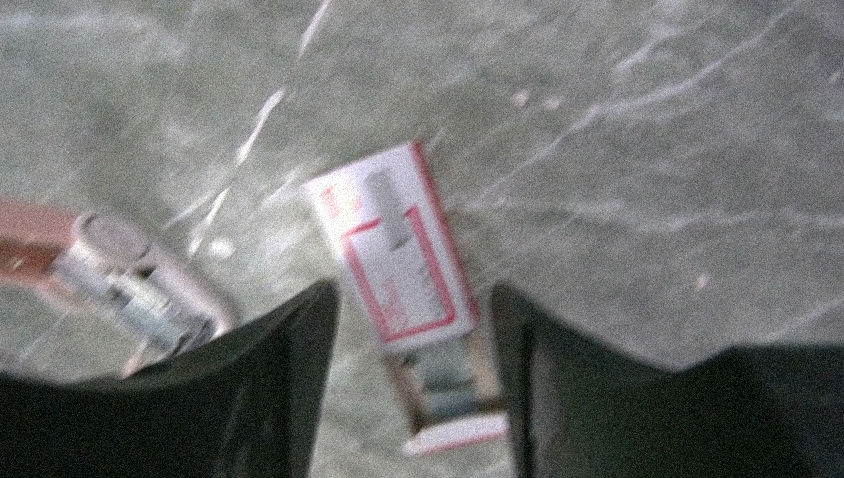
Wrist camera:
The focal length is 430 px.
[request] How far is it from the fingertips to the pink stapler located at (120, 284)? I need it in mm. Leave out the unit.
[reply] 103
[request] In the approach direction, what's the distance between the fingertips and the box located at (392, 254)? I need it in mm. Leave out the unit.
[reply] 7
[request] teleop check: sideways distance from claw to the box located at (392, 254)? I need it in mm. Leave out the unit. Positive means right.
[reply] -7
